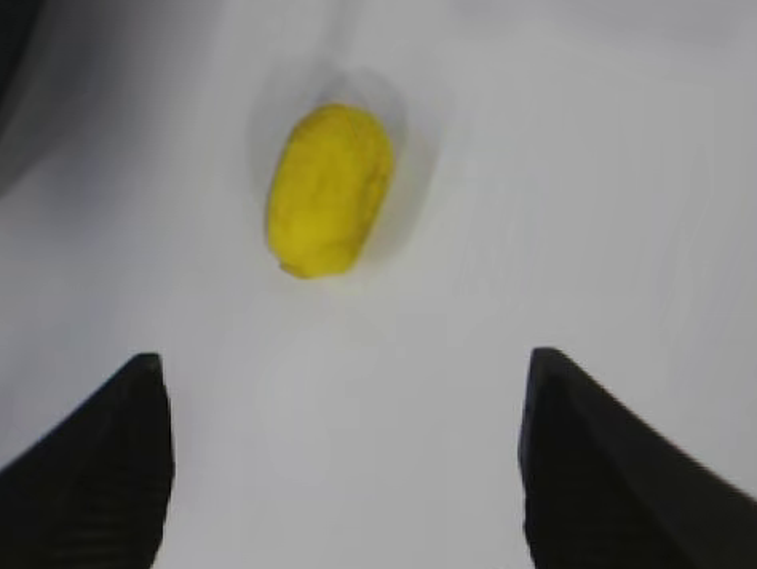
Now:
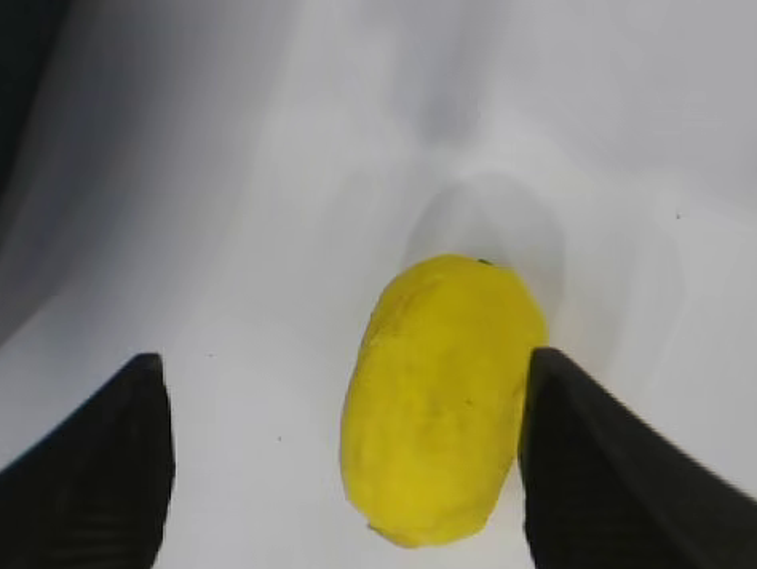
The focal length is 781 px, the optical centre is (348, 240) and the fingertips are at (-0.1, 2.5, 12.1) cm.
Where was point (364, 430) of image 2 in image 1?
[280, 197]
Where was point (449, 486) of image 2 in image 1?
[329, 229]
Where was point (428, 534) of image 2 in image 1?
[316, 263]
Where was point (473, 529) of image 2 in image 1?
[346, 263]
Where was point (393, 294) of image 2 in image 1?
[300, 122]
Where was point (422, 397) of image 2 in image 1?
[315, 176]
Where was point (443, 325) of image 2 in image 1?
[329, 134]
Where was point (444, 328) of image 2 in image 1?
[330, 136]
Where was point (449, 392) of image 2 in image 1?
[331, 173]
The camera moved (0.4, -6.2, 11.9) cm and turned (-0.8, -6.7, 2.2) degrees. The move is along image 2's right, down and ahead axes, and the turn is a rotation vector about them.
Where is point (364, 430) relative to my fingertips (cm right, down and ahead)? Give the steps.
Match in image 1: (280, 197)
Lens distortion: small
Without the rotation = (280, 197) rotated by (0.8, 6.7, -2.2) degrees = (370, 187)
Parallax in y = 187 - 430 = -243 px
Pixels from centre = 187 - 240 = -53 px
Depth = (focal length * move down - pixels from centre * move ahead) / parallax = (781 * (-6.2) - (-53) * 11.9) / (-243) = (-4842.2 - (-630.7)) / (-243) = -4211.5 / (-243) = 17.3 cm
Right of the camera = (x - centre x) * depth / focal length = (364 - 348) * 17.3 / 781 = 0.4 cm
Down from the camera = (y - centre y) * depth / focal length = (430 - 240) * 17.3 / 781 = 4.2 cm
From the fingertips = (right, down, depth) - fingertips = (0.4, 4.2, 17.3) - (-0.1, 2.5, 12.1) = (0.5, 1.7, 5.2) cm
Between the fingers? no
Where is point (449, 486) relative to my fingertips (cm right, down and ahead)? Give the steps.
Match in image 1: (329, 229)
Lens distortion: small
Without the rotation = (329, 229) rotated by (0.8, 6.7, -2.2) degrees = (420, 217)
Parallax in y = 217 - 486 = -269 px
Pixels from centre = 217 - 240 = -23 px
Depth = (focal length * move down - pixels from centre * move ahead) / parallax = (781 * (-6.2) - (-23) * 11.9) / (-269) = (-4842.2 - (-273.7)) / (-269) = -4568.5 / (-269) = 17.0 cm
Right of the camera = (x - centre x) * depth / focal length = (449 - 348) * 17.0 / 781 = 2.2 cm
Down from the camera = (y - centre y) * depth / focal length = (486 - 240) * 17.0 / 781 = 5.4 cm
From the fingertips = (right, down, depth) - fingertips = (2.2, 5.4, 17.0) - (-0.1, 2.5, 12.1) = (2.3, 2.9, 4.9) cm
Between the fingers? no
